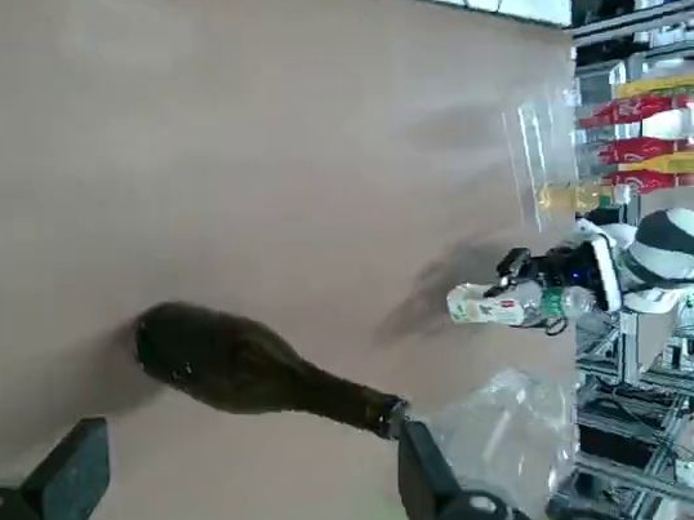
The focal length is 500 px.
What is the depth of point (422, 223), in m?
0.857
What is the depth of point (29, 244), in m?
0.443
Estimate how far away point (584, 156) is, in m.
1.097
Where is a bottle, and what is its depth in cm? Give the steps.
Pixel: (222, 359)
Opposite edges: (261, 412), (280, 337)
Span in pixels = √((280 − 261)² + (412 − 337)²) = 77 px
Real span ≈ 6.4 cm
Distance = focal length × real span ÷ span in pixels = 500 × 6.4 ÷ 77 = 41.6 cm
